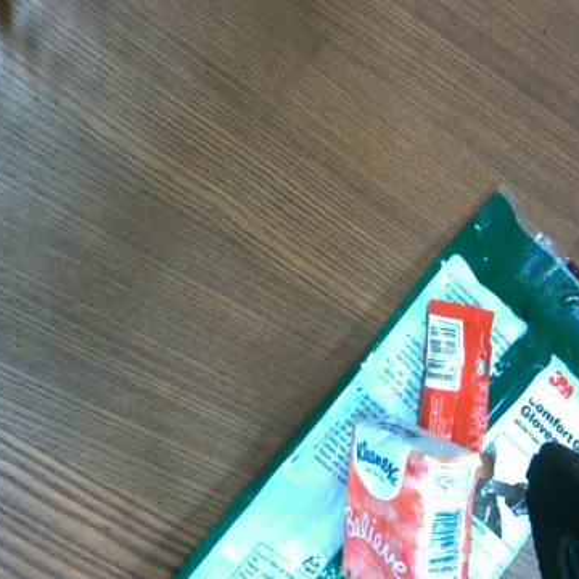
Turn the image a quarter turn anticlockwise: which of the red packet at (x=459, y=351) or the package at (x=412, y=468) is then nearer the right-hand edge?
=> The package
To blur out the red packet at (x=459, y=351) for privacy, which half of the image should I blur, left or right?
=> Right
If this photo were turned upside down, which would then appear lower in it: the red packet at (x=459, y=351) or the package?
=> The red packet
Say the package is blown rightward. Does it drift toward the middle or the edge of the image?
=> The edge
